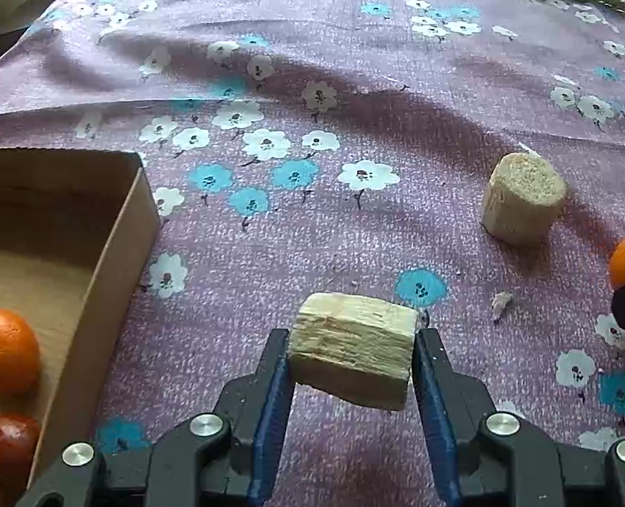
**For this image, is the camera closer to the small crumb at <502, 299> or not, when compared with pixel <207, 477>?**
no

**For this image, is the camera closer to the cardboard box at <123, 237> or not, when compared with pixel <335, 143>?**
yes

**For this image, is the camera closer to pixel <597, 490> or not, when compared with pixel <570, 340>?**
yes

**For this image, is the camera closer to pixel <525, 384> or not, when compared with pixel <363, 185>?**
yes

